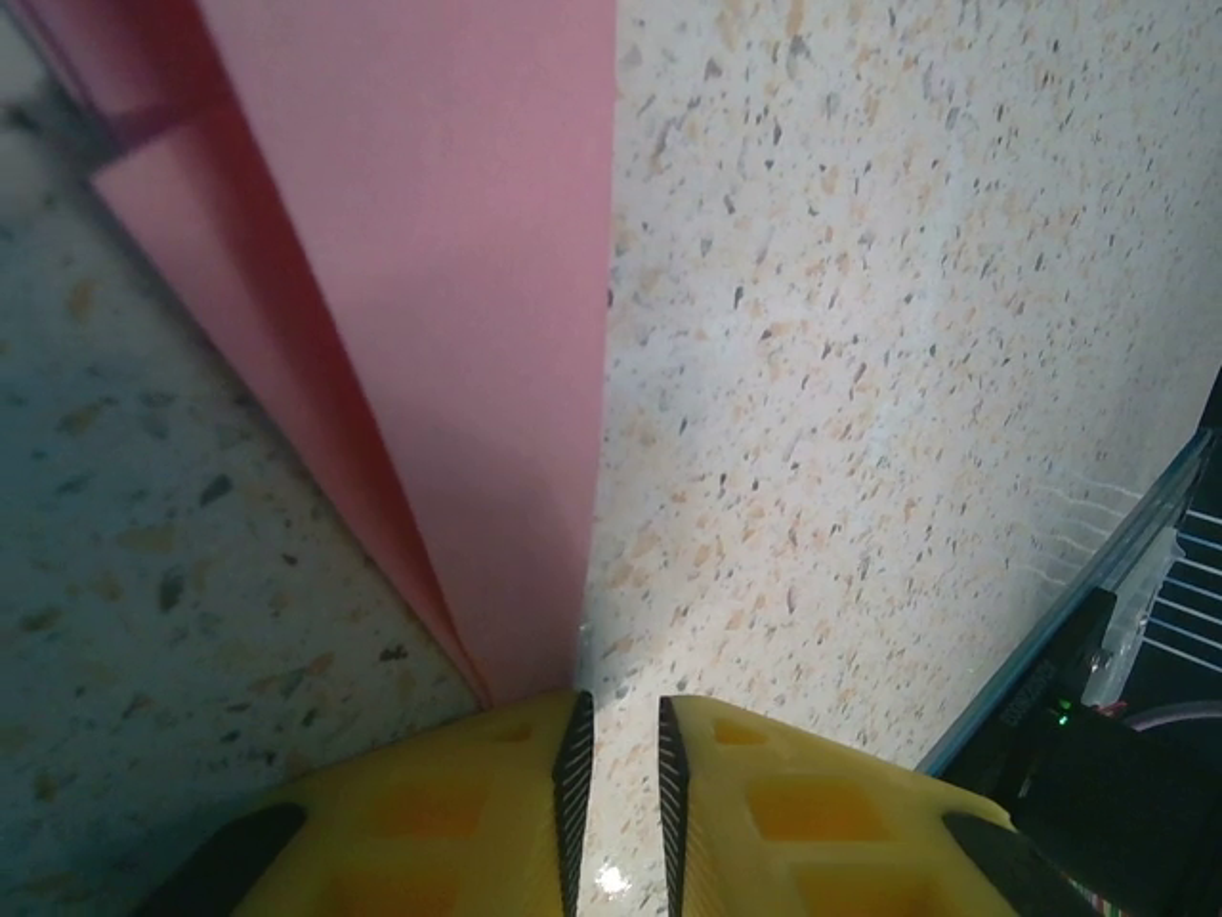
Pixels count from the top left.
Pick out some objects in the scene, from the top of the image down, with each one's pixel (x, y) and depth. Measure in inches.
pink folded paper: [407, 274], 2.3 in
black electronic device: [1135, 818], 10.2 in

